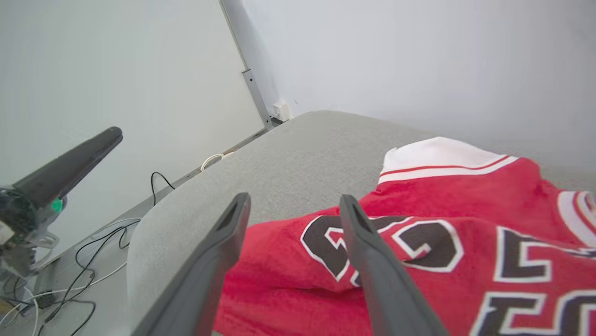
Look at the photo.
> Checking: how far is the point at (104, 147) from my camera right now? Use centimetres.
Around 16.8 cm.
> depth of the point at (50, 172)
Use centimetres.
Roughly 15.0 cm from the viewpoint.
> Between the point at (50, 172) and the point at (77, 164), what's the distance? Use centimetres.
It comes to 1.6 cm.
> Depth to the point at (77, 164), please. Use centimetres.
15.8 cm from the camera.
